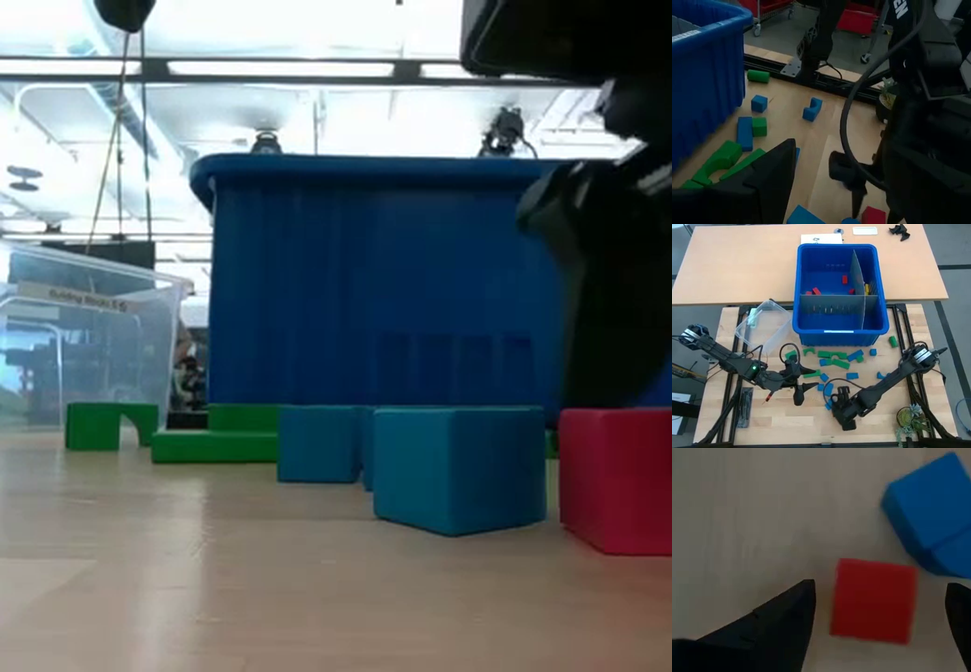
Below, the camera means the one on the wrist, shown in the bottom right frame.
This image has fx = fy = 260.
Operator: What's the actual width across the red cube at pixel <875, 601> in cm? Answer in a sentence.
Robot: I'd say 3.1 cm.
Operator: Estimate the camera's range to the red cube at pixel <875, 601>. In cm, please. Tell me briefly.
Robot: About 9.7 cm.
